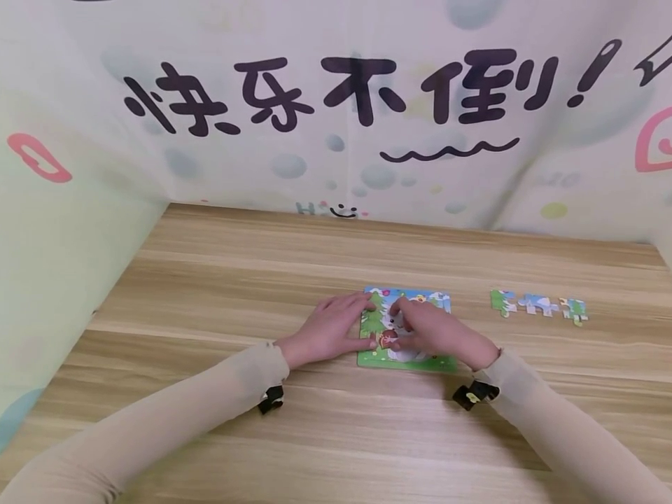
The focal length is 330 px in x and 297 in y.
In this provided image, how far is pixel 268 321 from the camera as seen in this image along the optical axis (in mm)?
548

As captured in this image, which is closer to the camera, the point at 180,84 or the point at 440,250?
the point at 180,84

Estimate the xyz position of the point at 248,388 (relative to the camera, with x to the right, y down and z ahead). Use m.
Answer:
(-0.099, 0.174, 0.395)

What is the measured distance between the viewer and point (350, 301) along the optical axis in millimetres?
528

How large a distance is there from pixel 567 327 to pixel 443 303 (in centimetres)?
20.9

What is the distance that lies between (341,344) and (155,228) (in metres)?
0.464

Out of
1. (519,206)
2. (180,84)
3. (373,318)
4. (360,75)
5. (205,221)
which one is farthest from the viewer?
(205,221)

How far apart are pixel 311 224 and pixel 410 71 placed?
1.201ft

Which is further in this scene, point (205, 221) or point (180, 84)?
point (205, 221)

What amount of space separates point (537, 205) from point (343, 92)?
17.05 inches

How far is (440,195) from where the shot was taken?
1.943 ft

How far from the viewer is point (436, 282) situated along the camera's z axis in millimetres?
587

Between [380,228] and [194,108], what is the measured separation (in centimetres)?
38.5

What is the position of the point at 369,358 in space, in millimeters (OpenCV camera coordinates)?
(52, 180, 510)

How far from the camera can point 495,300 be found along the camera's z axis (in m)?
0.561

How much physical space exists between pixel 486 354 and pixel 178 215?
640 millimetres

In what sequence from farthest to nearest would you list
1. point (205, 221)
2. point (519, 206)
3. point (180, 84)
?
point (205, 221), point (519, 206), point (180, 84)

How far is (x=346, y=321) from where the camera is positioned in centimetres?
49.3

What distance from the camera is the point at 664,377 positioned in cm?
46.0

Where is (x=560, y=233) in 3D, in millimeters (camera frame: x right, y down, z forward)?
(470, -42, 656)

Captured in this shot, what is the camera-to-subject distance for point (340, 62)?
0.410 meters

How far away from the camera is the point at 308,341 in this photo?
1.484 ft

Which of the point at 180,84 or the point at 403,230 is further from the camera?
the point at 403,230
